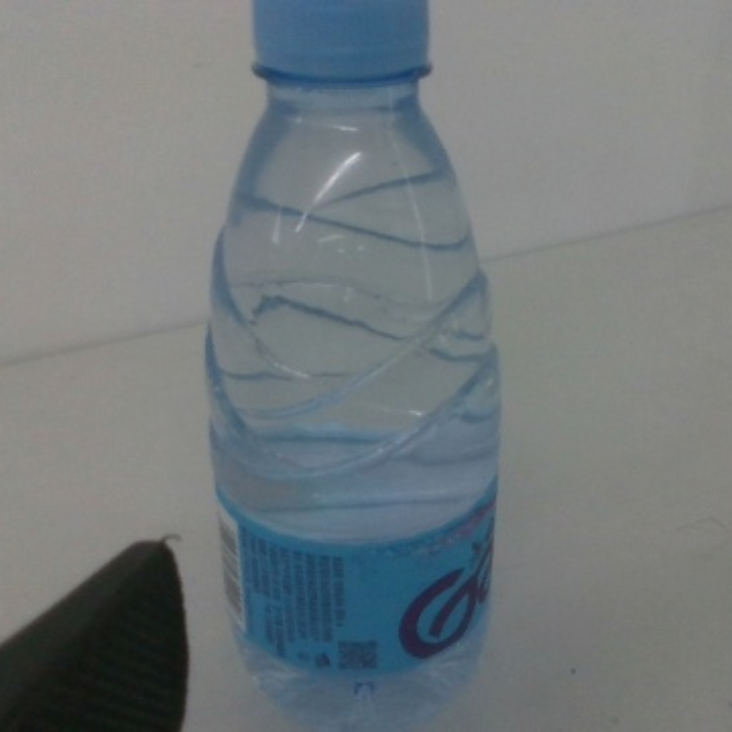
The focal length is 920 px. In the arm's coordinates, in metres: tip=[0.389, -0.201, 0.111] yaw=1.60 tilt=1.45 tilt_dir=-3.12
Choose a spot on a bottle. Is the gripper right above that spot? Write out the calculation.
Bottle: at (358, 407)
Spot straight below the gripper: below the image
Offset right in the image: about -0.017 m
Offset up in the image: about 0.066 m
Image right, in the arm's axes = (cos(yaw), sin(yaw)) = (cos(1.60), sin(1.60)) = (-0.029, 1.000)
Image up, in the arm's axes = (-sin(yaw), cos(yaw)) = (-1.000, -0.029)
Move = offset right * image right + offset up * image up = -0.017 * (-0.029, 1.000) + 0.066 * (-1.000, -0.029) = (-0.066, -0.019) m
Goal = tip + move = (0.389, -0.201) + (-0.066, -0.019) = (0.323, -0.220) m
Distance to move = sqrt((-0.066)^2 + (-0.019)^2) = 0.069 m
Lined up (within 0.02 m)? 0.069 >= 0.02, so no
